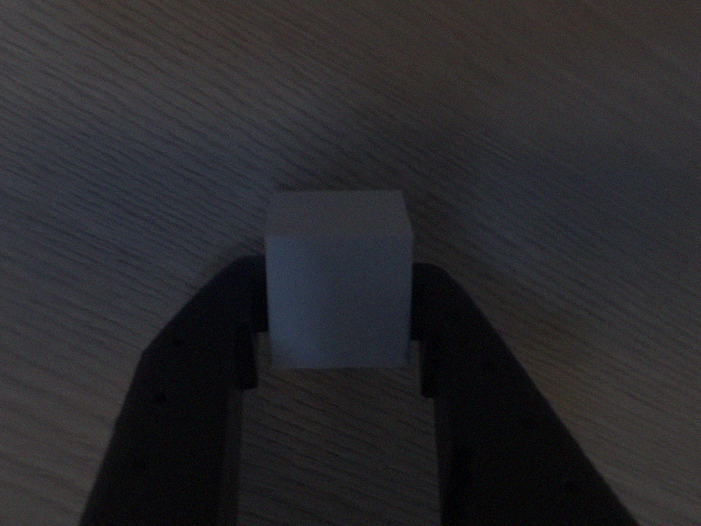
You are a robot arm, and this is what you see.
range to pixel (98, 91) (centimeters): 11.3
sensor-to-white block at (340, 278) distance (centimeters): 10.4
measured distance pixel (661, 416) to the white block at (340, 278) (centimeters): 12.5
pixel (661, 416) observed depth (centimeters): 15.9
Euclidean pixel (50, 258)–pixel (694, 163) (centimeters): 18.4
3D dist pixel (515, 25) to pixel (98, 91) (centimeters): 10.9
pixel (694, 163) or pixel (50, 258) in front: pixel (50, 258)
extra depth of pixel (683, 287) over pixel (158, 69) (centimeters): 3.8
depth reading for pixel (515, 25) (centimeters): 12.9
